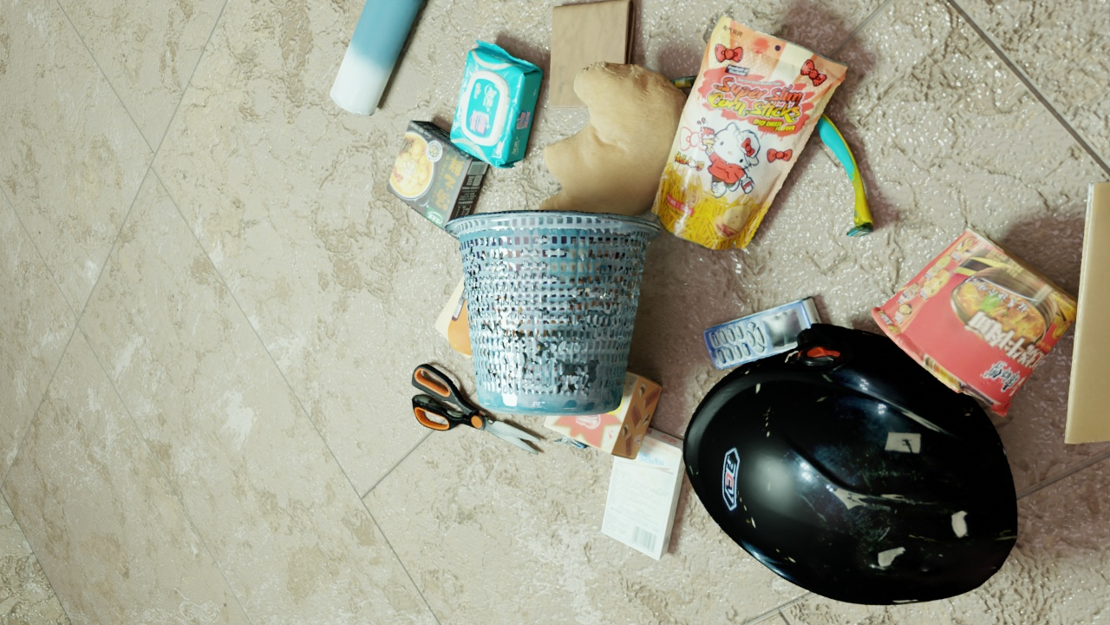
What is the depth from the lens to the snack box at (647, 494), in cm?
96.9
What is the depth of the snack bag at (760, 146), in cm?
77.8
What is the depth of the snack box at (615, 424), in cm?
92.5
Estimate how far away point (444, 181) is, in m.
1.012
